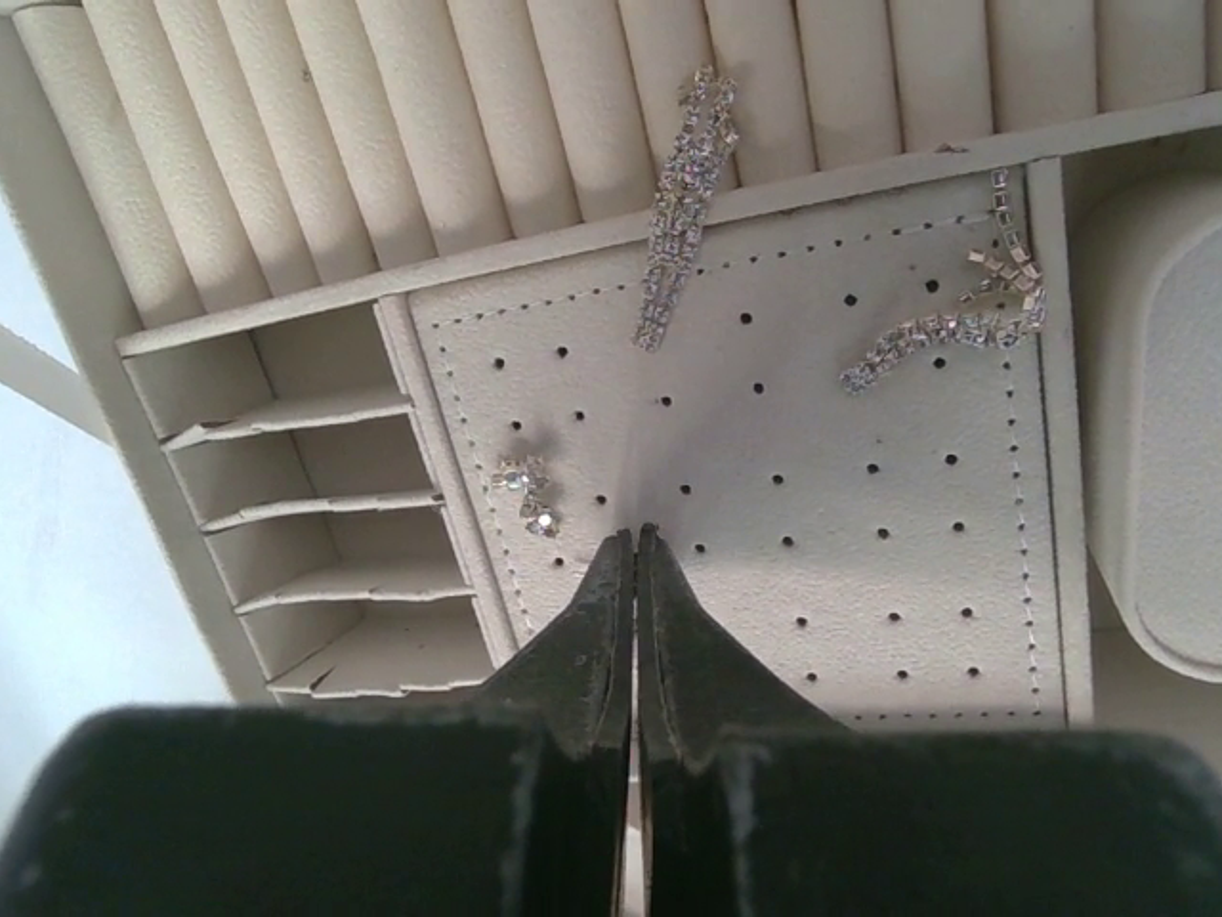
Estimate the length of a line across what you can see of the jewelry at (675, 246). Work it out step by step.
Real size ≈ 4.3 cm
Endpoints: (649, 351), (719, 79)
Size in pixels = √((719 - 649)² + (351 - 79)²) = 281 px
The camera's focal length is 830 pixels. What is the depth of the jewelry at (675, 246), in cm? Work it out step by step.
Distance = focal length × real size / size in pixels = 830 × 4.3 / 281 = 12.7 cm
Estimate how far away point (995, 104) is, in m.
0.120
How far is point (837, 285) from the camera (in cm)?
12.7
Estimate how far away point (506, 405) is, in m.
0.149
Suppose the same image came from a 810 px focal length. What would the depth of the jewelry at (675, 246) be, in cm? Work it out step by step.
Distance = focal length × real size / size in pixels = 810 × 4.3 / 281 = 12.4 cm
